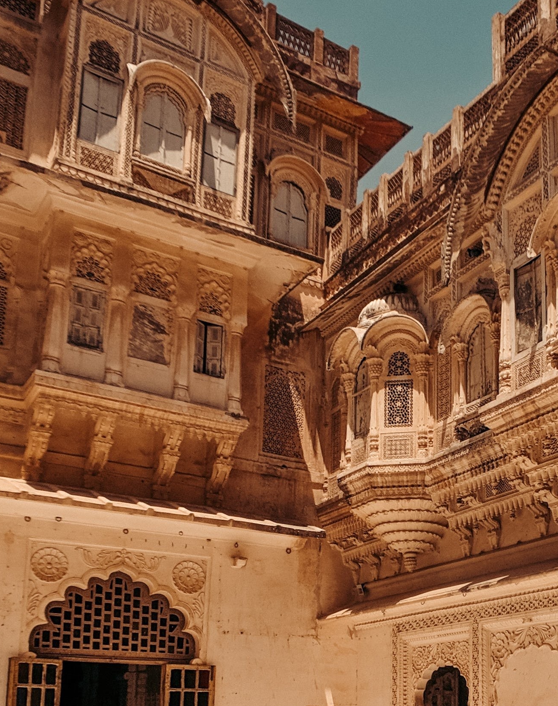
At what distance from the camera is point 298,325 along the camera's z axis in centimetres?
1470

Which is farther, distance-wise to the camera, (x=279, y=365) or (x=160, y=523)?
(x=279, y=365)

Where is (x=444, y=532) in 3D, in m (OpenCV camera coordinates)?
(1.97, 2.14, 12.19)

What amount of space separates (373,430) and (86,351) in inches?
139

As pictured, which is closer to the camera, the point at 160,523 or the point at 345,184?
the point at 160,523

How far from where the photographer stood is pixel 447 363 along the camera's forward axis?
12.2 meters

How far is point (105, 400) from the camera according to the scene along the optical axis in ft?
38.3

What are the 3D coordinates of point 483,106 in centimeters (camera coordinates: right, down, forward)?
(247, -297, 1244)

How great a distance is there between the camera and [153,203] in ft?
40.0

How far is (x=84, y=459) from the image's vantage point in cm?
1222

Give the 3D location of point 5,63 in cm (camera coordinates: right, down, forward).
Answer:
(-332, -351, 1293)

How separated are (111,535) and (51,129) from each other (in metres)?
4.89

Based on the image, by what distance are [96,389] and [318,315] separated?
4.15 m

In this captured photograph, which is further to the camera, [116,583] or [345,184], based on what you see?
[345,184]

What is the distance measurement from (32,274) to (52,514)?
296 cm

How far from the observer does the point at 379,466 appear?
473 inches

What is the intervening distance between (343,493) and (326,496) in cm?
93

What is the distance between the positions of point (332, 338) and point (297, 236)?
170 cm

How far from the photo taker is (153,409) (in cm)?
1197

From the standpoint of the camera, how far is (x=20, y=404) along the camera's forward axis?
468 inches

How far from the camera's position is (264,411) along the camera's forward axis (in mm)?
13919
